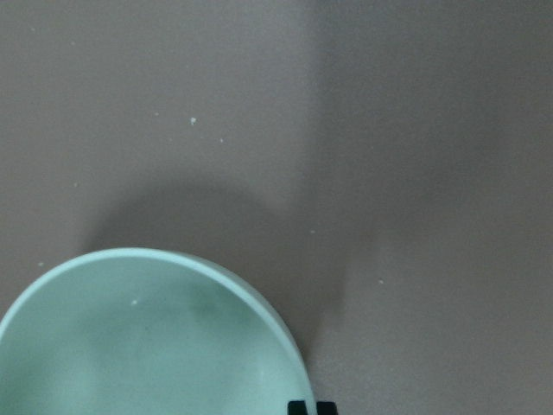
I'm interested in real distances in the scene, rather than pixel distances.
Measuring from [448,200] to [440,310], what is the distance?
0.172 feet

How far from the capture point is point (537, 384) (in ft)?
0.604

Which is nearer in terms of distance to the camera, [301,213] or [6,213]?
[301,213]

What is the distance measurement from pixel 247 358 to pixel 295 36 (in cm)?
15.7

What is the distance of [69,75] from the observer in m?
0.207

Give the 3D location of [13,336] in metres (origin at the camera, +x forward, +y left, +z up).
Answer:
(0.172, 0.114, -0.056)

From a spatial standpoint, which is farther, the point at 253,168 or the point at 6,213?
the point at 6,213

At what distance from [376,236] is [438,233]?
0.028 m

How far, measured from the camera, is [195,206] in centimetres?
20.2

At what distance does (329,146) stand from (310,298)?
7.5 centimetres

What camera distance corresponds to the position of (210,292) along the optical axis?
0.195m

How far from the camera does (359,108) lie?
0.615ft

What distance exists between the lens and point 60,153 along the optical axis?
0.210 m

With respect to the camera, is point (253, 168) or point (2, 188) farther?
point (2, 188)

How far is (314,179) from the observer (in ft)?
0.632

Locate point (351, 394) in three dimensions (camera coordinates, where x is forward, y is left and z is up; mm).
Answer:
(197, -36, -93)

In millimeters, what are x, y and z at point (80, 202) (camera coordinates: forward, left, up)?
(211, 104, 2)

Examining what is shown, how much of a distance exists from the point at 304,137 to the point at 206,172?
0.052 metres

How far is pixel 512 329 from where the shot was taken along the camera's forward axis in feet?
0.604

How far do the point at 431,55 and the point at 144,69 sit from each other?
0.138 meters

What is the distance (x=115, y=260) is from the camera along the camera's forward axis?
0.600 feet
